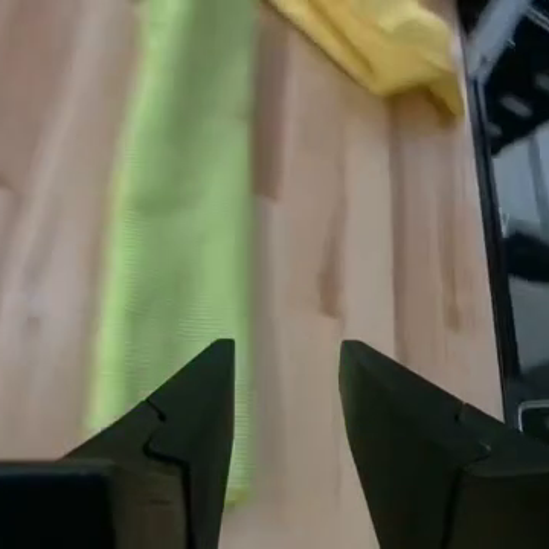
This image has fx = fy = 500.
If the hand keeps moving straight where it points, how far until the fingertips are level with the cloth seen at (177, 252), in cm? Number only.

14.8

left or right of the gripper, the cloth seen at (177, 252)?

left

